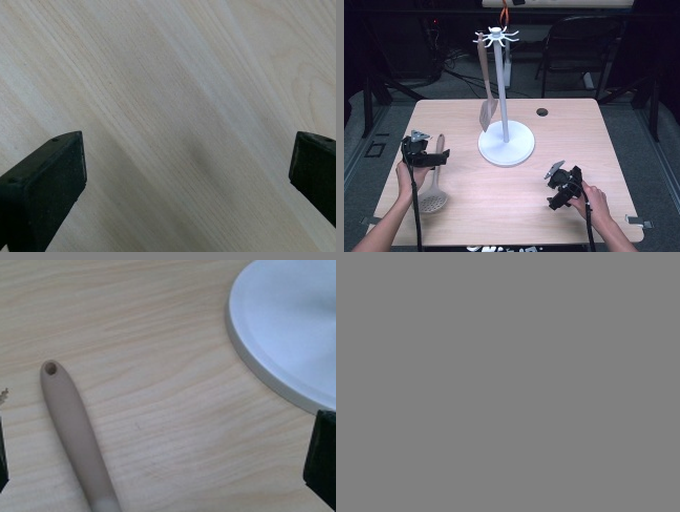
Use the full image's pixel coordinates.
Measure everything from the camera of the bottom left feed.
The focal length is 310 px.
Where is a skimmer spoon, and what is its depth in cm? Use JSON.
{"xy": [91, 479], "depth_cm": 17.7}
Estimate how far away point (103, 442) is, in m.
0.206
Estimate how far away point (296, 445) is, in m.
0.203
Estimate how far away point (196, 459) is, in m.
0.199
